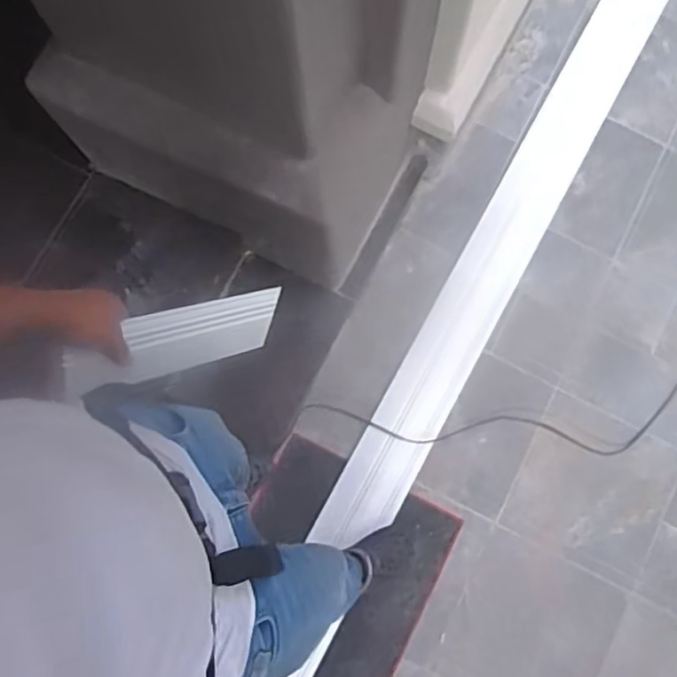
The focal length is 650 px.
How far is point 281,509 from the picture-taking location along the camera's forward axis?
5.553 feet

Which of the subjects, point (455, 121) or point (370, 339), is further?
point (370, 339)

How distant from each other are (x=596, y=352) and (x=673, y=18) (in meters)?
1.06

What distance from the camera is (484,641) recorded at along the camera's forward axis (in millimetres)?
1666

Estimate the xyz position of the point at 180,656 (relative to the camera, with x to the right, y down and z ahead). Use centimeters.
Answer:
(-11.4, 23.3, 49.7)

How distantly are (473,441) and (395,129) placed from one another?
920mm

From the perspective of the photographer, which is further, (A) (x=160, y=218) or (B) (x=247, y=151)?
(A) (x=160, y=218)

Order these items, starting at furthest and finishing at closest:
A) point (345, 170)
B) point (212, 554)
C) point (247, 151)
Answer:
point (345, 170) → point (247, 151) → point (212, 554)

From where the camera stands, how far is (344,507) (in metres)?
1.67

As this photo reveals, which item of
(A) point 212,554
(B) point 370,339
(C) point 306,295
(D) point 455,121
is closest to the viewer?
(A) point 212,554

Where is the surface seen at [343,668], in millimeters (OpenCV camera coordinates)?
(18, 833, 1671)

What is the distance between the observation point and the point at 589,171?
1.79 metres

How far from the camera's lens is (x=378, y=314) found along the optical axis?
1.86 m

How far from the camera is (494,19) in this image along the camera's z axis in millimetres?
1445

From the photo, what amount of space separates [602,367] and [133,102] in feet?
4.35

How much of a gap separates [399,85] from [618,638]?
1.42 meters

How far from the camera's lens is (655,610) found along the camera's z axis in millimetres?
1620

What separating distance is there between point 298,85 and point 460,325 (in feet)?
3.01

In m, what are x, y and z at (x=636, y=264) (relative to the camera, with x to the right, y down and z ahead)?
(0.849, -0.210, 1.781)

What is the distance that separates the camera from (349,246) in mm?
1488

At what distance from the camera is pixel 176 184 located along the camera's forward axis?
151.9 centimetres

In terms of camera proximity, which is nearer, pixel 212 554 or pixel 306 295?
pixel 212 554

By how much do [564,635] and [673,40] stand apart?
1738mm
